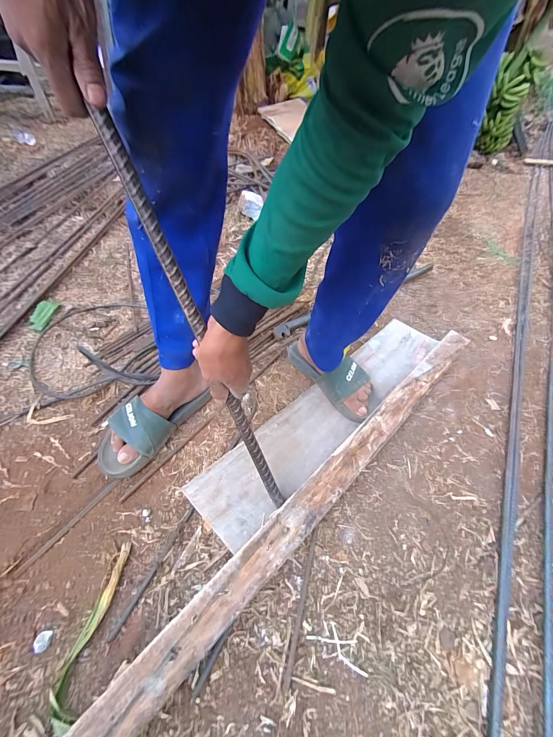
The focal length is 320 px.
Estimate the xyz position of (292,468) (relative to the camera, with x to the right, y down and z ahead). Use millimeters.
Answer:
(29, 184, 586)

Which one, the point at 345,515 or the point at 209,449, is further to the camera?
the point at 209,449

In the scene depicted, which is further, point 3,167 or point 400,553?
point 3,167

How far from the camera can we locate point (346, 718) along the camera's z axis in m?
0.403

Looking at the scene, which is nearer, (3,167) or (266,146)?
(3,167)

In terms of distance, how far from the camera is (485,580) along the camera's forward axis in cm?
50.8

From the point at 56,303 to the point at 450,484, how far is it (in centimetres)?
103.8

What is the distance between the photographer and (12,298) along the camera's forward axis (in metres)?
0.831

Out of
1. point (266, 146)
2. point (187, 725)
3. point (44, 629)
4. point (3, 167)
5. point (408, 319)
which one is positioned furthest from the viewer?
point (266, 146)

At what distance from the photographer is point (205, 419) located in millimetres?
674

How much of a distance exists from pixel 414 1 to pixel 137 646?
0.682 metres

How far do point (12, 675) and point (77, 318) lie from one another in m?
0.693

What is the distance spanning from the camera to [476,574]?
1.690 feet

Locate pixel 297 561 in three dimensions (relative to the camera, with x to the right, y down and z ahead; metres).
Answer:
(0.034, 0.311, 0.514)

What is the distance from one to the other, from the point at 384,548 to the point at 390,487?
10.8 centimetres

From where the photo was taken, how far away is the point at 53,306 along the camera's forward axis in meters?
0.838

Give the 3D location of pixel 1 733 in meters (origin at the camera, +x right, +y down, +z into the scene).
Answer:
(-0.324, 0.429, 0.374)

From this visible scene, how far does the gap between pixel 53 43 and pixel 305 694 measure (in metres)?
0.740

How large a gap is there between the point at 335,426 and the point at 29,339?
2.434 ft

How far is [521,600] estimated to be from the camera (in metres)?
0.493

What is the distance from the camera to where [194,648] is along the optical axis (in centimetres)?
38.7

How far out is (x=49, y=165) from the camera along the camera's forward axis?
1.405m

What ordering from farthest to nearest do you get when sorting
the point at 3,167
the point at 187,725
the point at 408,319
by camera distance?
the point at 3,167
the point at 408,319
the point at 187,725
